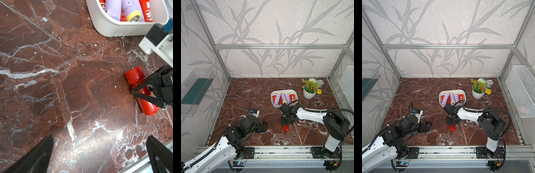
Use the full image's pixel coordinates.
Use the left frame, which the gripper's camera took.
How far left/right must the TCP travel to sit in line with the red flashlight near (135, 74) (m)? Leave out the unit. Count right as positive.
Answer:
0.093
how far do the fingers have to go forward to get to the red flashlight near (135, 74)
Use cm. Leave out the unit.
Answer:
17.1
